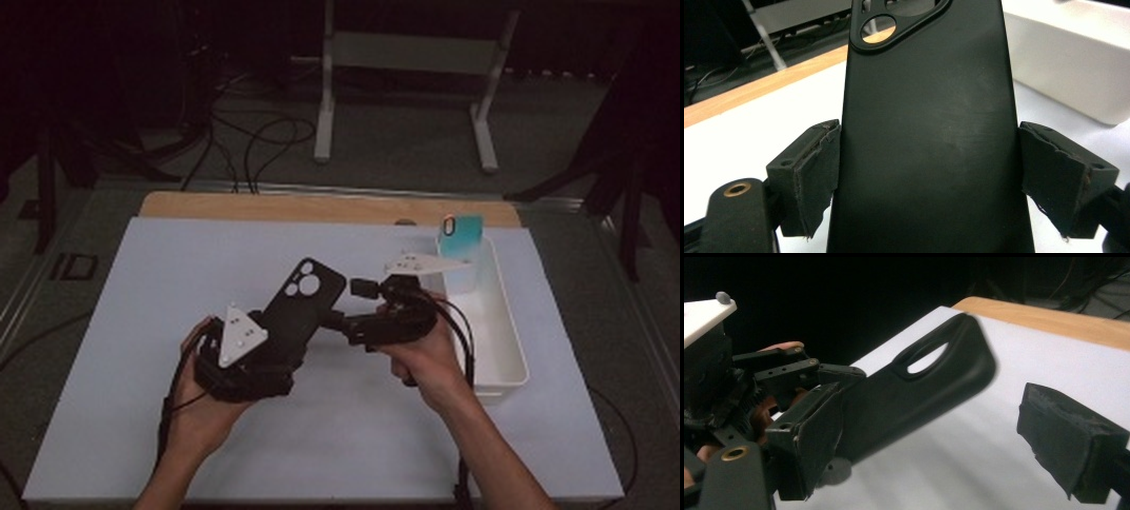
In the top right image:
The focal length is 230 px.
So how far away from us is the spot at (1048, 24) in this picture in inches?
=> 10.4 inches
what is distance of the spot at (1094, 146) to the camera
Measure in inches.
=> 10.2 inches
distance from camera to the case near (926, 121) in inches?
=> 4.2 inches
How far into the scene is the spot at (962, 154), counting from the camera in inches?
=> 3.9 inches
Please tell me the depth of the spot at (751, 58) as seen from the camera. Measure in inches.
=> 69.7 inches
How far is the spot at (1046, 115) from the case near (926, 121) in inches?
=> 10.1 inches
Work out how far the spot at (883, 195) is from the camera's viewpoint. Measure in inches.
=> 3.8 inches
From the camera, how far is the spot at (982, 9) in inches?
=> 5.3 inches
